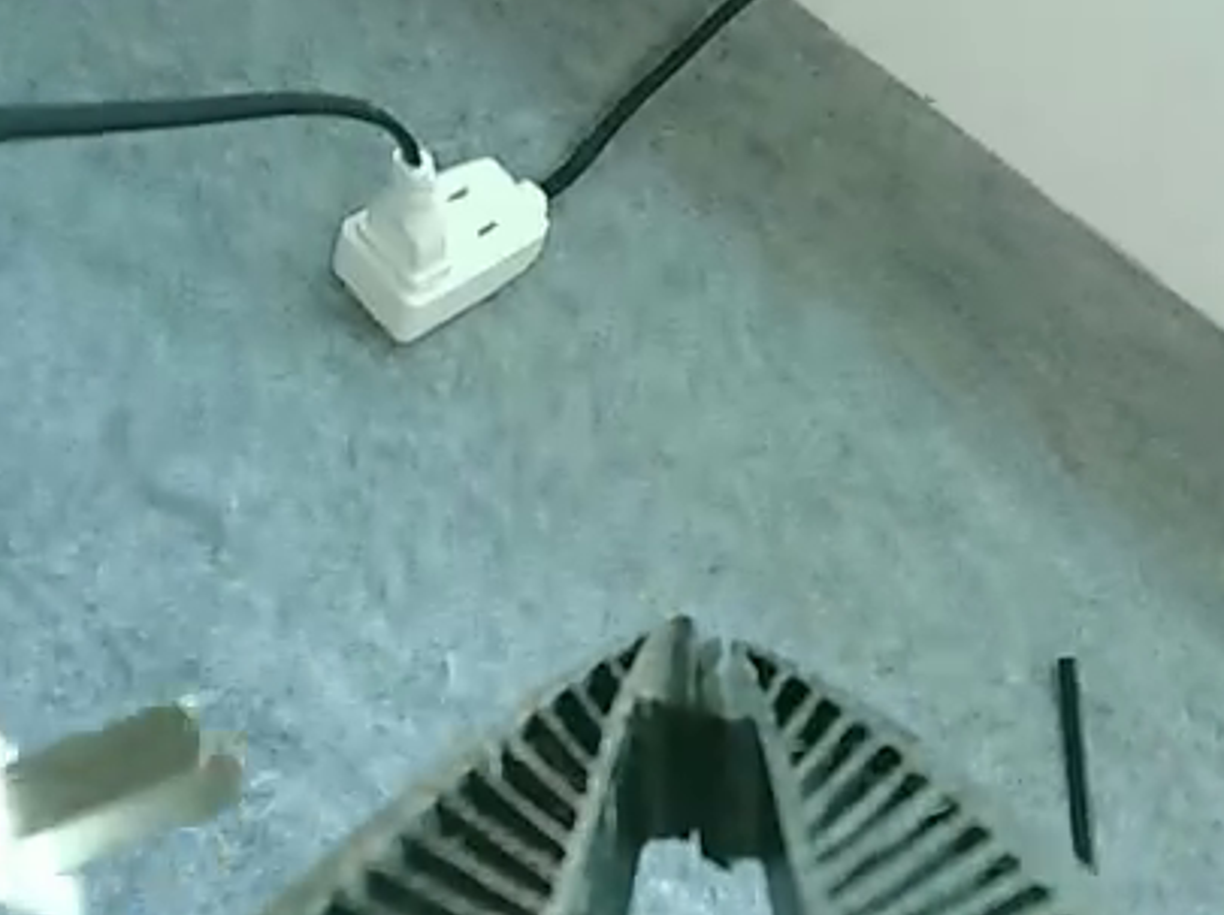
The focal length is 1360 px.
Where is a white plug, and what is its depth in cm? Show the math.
Position in the image: (439, 240)
Edges: (361, 299), (508, 173)
Apparent size = sqrt((508 - 361)^2 + (299 - 173)^2) = 194 px
Real size ≈ 4.9 cm
Distance from the camera = focal length * real size / apparent size = 1360 * 4.9 / 194 = 34.4 cm
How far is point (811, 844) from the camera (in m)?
0.094
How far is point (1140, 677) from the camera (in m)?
0.399
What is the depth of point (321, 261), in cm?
35.2
